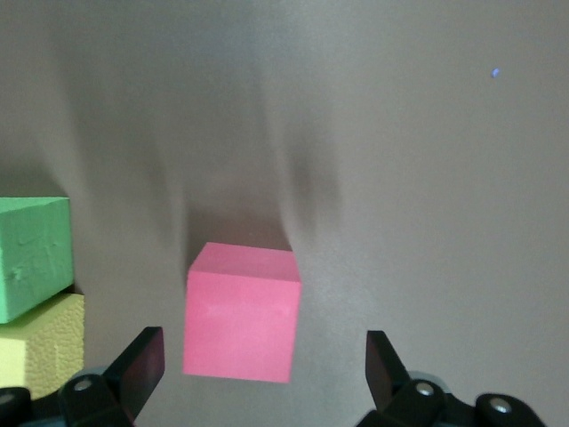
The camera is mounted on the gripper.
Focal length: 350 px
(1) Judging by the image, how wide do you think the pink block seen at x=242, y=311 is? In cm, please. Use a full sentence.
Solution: The true width of the pink block seen at x=242, y=311 is 5.8 cm.
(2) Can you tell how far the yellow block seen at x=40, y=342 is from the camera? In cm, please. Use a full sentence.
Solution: The estimated depth of the yellow block seen at x=40, y=342 from the camera is 19.2 cm.
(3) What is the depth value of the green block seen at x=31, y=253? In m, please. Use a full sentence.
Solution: The depth of the green block seen at x=31, y=253 is 0.192 m.
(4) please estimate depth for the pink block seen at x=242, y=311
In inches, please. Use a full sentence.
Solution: Looking through the camera, the pink block seen at x=242, y=311 is about 7.1 in away.
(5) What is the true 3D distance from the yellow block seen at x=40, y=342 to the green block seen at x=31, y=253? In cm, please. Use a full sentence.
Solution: Taking depth into account, the yellow block seen at x=40, y=342 and the green block seen at x=31, y=253 are 5.0 cm apart.
